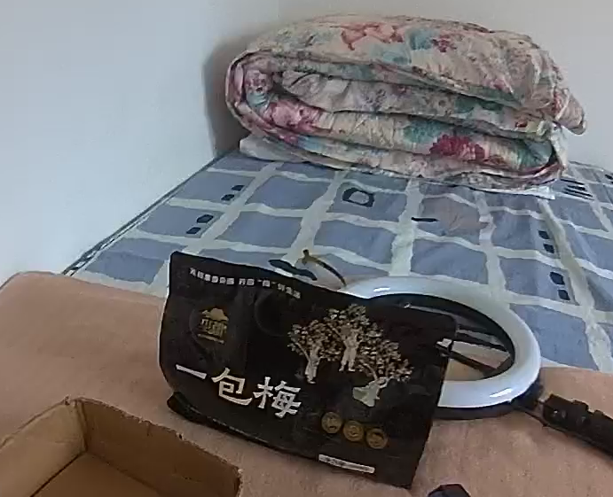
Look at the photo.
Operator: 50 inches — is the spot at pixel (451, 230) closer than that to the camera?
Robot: Yes
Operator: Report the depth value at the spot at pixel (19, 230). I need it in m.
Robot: 0.641 metres
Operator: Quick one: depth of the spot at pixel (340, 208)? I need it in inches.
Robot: 37.6 inches
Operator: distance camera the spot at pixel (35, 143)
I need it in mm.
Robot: 650 millimetres
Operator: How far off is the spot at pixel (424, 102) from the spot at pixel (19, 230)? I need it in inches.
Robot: 31.3 inches
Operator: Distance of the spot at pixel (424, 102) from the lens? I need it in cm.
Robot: 107.0 centimetres
